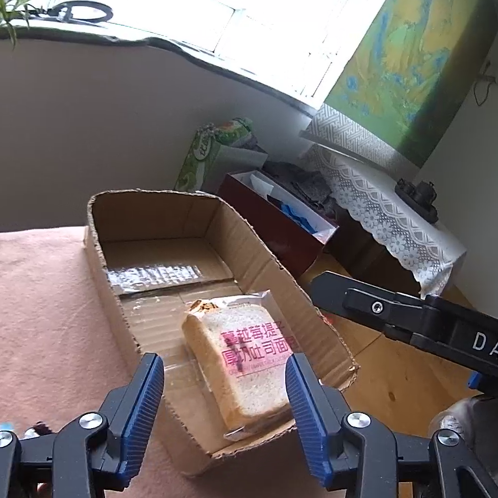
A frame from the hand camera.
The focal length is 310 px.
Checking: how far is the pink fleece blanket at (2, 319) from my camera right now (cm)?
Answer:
Judging by eye, the pink fleece blanket at (2, 319) is 21.4 centimeters from the camera.
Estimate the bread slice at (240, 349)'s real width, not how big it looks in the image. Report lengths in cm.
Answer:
To grasp the bread slice at (240, 349), the gripper must open about 7.5 centimeters.
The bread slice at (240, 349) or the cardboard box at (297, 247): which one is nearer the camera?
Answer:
Of the bread slice at (240, 349) and the cardboard box at (297, 247), the lower depth value goes to the bread slice.
